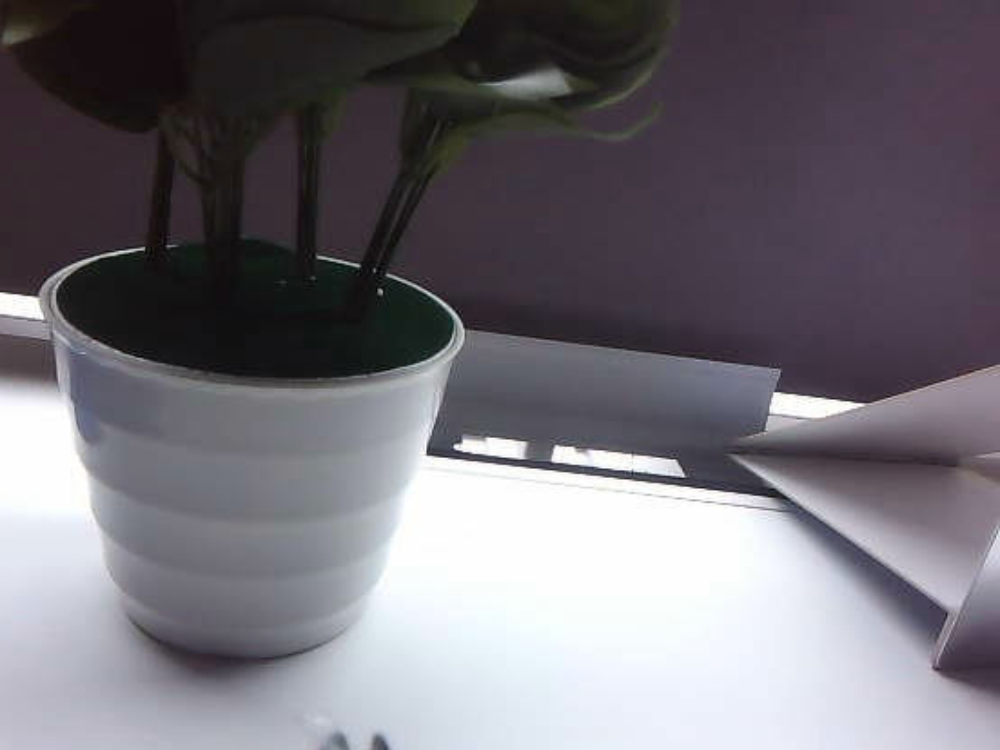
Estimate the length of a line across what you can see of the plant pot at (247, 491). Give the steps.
Actual size ≈ 12.6 cm
Edge pixels: (76, 443), (412, 477)
Size in pixels = √((412 - 76)² + (477 - 443)²) = 338 px
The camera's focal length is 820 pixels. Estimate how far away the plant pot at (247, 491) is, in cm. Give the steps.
Distance from the camera = focal length × actual size / size in pixels = 820 × 12.6 / 338 = 30.6 cm
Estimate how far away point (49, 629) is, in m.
0.340
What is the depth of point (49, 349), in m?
0.591
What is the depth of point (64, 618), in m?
0.346
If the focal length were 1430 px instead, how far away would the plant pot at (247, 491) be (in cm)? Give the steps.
Distance from the camera = focal length × actual size / size in pixels = 1430 × 12.6 / 338 = 53.3 cm
